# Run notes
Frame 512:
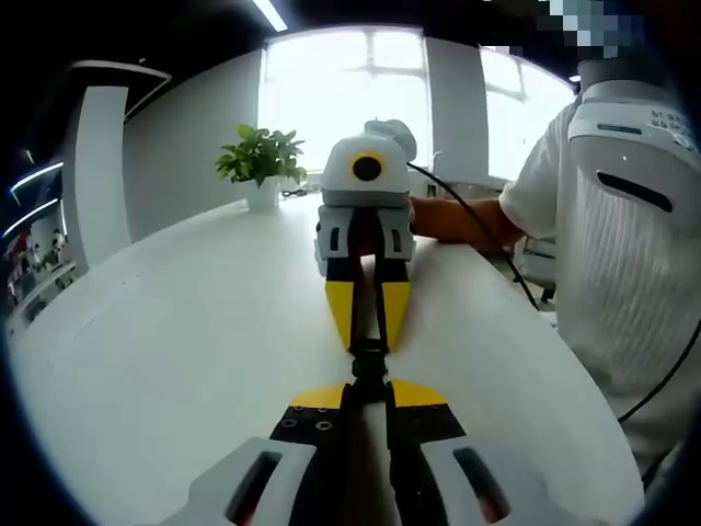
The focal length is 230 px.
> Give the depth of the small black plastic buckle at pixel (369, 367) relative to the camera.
13.2 cm.
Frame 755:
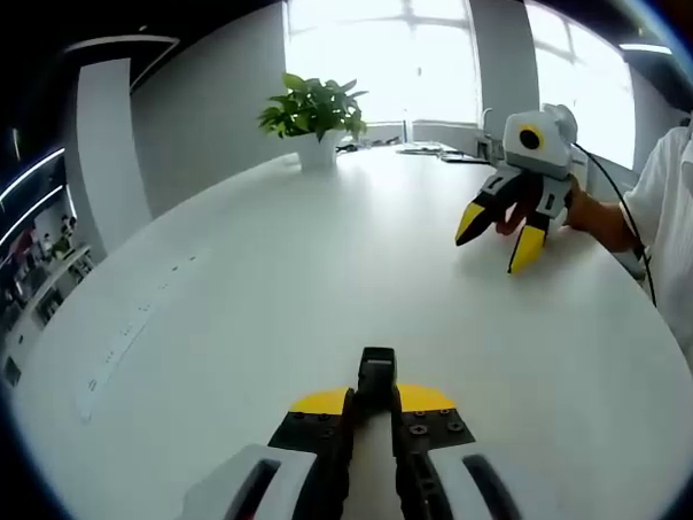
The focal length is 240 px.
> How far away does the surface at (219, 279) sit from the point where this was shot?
25.4 cm.
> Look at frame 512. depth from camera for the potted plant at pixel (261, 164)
71.4 cm.
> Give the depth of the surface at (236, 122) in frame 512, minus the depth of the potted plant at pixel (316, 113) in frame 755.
106.4 cm.
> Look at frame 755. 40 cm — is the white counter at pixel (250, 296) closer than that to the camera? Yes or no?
Yes.
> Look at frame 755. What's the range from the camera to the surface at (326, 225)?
33.7 cm.
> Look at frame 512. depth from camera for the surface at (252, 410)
10.9 cm.
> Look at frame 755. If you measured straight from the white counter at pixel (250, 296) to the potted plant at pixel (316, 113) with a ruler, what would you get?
66.2 cm.
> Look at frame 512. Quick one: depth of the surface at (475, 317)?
18.5 cm.
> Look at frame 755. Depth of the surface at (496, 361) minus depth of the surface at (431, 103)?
-165.6 cm.
